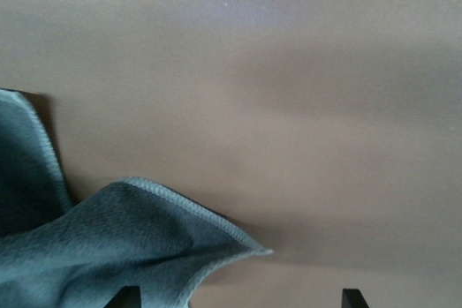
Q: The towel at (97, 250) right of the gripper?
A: No
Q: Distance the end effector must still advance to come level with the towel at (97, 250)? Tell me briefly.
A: Roughly 0.011 m ahead of the tips.
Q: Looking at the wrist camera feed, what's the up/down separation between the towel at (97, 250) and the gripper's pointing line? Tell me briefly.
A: Moving 0.018 m up aligns it.
